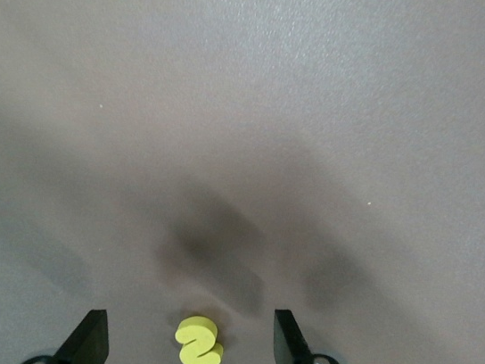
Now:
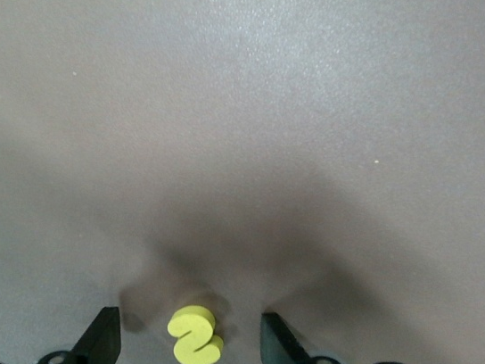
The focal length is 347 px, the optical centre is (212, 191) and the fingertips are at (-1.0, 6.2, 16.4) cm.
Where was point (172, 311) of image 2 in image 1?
[179, 320]
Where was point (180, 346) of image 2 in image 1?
[185, 352]
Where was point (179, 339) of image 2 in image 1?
[185, 345]
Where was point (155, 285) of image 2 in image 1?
[163, 290]
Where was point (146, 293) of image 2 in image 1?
[155, 299]
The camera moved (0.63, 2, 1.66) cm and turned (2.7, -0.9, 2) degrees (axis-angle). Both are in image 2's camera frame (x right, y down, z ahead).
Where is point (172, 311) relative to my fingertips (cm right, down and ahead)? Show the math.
Same point in image 1: (179, 320)
Lens distortion: small
With the camera's turn undone = (179, 320) rotated by (-2.7, 0.9, -2) degrees = (189, 340)
Shift in y = 340 - 311 = 29 px
Pixels from centre = 340 - 191 = 149 px
Depth = (focal length * move down - pixels from centre * move ahead) / shift = (347 * 2 - 149 * 1.66) / 29 = (694 - 247.34) / 29 = 446.66 / 29 = 15.4 cm
Right of the camera = (x - centre x) * depth / focal length = (172 - 212) * 15.4 / 347 = -1.8 cm
Down from the camera = (y - centre y) * depth / focal length = (311 - 191) * 15.4 / 347 = 5.3 cm
From the fingertips = (right, down, depth) - fingertips = (-1.8, 5.3, 15.4) - (-1.0, 6.2, 16.4) = (-0.8, -0.9, -1.0) cm
Would the fingertips close on that exact spot? yes
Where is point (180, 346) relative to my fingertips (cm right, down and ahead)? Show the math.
Same point in image 1: (185, 352)
Lens distortion: small
With the camera's turn undone = (185, 352) rotated by (-2.7, 0.9, -2) degrees = (196, 373)
Shift in y = 373 - 346 = 27 px
Pixels from centre = 373 - 191 = 182 px
Depth = (focal length * move down - pixels from centre * move ahead) / shift = (347 * 2 - 182 * 1.66) / 27 = (694 - 302.12) / 27 = 391.88 / 27 = 14.5 cm
Right of the camera = (x - centre x) * depth / focal length = (180 - 212) * 14.5 / 347 = -1.3 cm
Down from the camera = (y - centre y) * depth / focal length = (346 - 191) * 14.5 / 347 = 6.5 cm
From the fingertips = (right, down, depth) - fingertips = (-1.3, 6.5, 14.5) - (-1.0, 6.2, 16.4) = (-0.3, 0.3, -1.9) cm
Would the fingertips close on that exact spot? yes
